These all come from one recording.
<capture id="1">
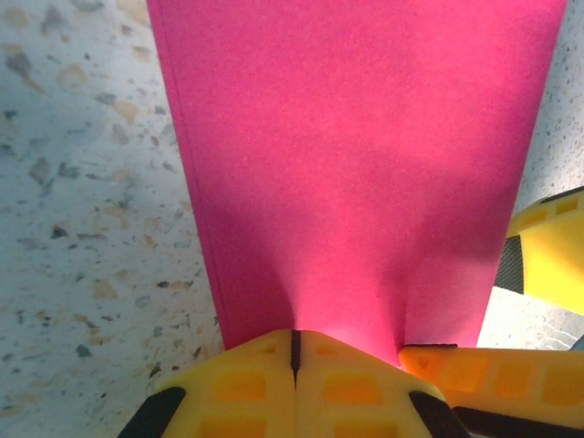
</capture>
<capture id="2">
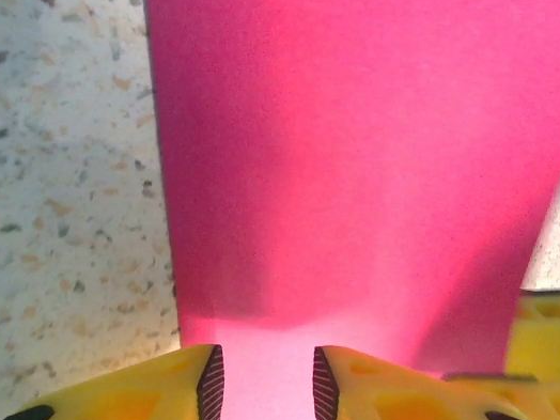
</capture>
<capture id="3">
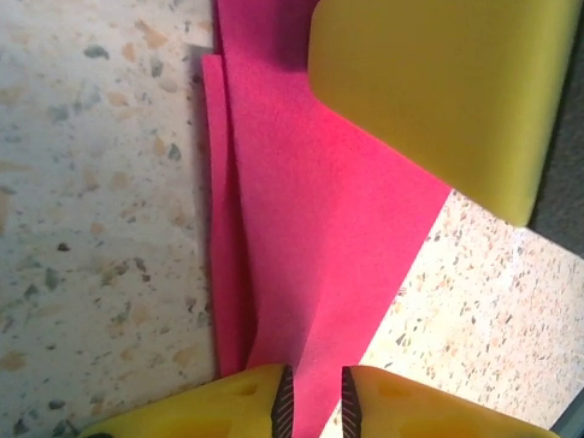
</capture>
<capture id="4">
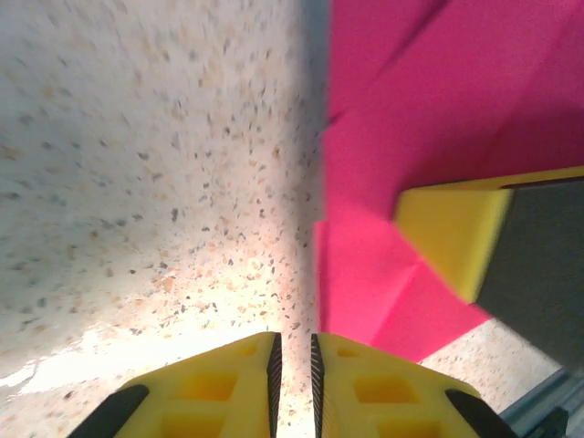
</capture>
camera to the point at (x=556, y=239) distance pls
8.9 centimeters

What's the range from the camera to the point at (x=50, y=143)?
9.9 centimeters

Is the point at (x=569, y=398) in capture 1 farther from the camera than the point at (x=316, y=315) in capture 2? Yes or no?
no

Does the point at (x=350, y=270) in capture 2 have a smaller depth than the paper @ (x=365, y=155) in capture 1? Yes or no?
no

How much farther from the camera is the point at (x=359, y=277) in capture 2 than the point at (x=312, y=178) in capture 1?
3.1 centimeters

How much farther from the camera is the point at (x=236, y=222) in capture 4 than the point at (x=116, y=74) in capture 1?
8.4 centimeters

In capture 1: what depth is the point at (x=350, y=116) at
8.0 centimeters

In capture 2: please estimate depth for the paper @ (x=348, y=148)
9.6 centimeters

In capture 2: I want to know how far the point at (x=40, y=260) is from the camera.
7.2 centimeters

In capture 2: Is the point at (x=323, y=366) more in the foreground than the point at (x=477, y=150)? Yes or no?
yes

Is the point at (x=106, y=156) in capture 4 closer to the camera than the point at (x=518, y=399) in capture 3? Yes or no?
yes

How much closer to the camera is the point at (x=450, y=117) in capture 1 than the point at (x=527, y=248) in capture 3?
8.5 centimeters

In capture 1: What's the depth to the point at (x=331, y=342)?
8.1 centimeters

